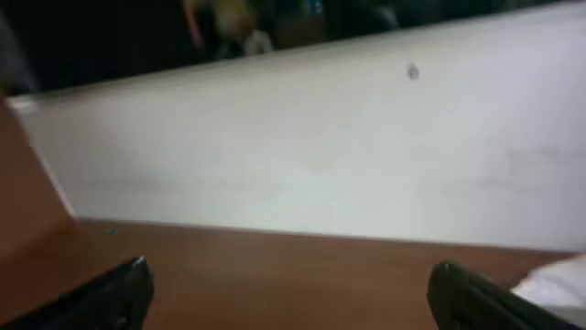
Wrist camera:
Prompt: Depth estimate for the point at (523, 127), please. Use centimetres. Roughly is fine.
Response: ~49 cm.

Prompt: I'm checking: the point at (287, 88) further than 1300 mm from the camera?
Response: No.

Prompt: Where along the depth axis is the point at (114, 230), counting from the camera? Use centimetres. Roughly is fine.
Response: ~91 cm.

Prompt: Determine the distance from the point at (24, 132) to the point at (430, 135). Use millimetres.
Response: ~1138 mm.

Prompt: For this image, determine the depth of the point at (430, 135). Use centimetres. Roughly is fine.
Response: ~54 cm.

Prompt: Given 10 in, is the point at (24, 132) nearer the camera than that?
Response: No.

